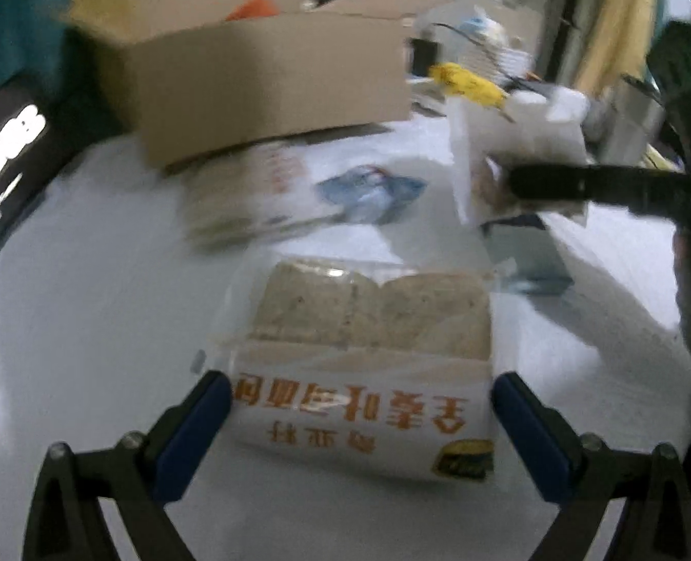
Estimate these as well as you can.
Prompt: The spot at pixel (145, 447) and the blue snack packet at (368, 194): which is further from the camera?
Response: blue snack packet at (368, 194)

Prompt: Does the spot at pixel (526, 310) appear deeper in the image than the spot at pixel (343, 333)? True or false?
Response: True.

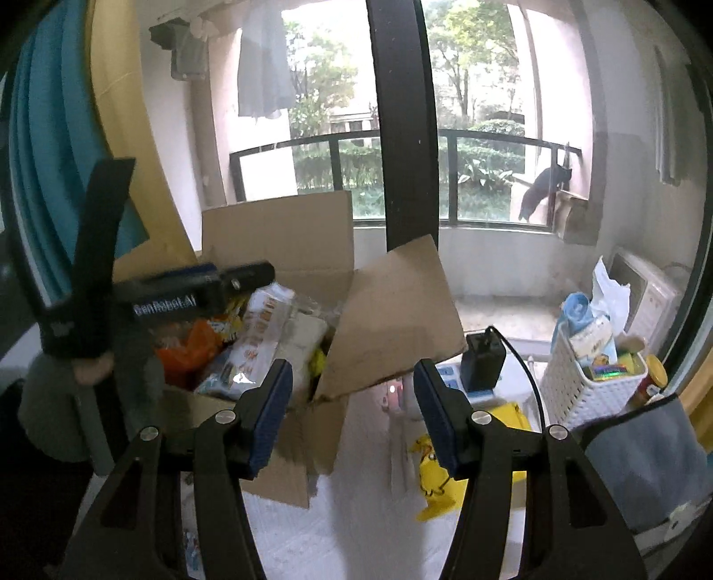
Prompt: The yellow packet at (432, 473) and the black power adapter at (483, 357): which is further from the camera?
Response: black power adapter

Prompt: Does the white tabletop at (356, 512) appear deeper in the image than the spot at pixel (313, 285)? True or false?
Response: False.

